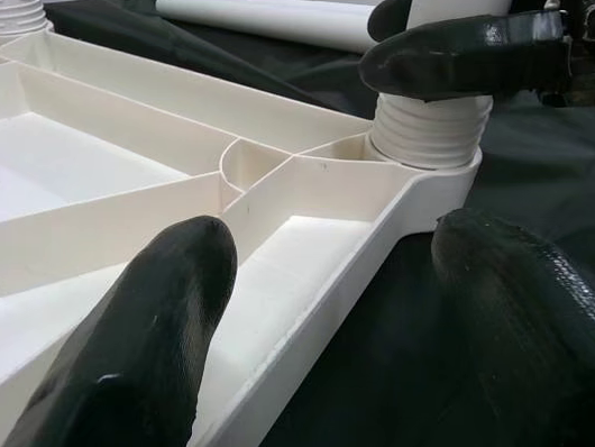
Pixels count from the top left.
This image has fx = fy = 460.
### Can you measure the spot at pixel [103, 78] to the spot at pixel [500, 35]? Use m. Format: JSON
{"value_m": 0.25}

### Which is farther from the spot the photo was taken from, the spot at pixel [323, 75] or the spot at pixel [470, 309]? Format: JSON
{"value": "spot at pixel [323, 75]"}

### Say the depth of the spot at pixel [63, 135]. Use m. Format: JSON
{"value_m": 0.27}

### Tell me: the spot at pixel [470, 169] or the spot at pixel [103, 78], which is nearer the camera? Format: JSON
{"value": "spot at pixel [470, 169]"}

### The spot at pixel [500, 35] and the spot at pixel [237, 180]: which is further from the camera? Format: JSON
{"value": "spot at pixel [237, 180]"}

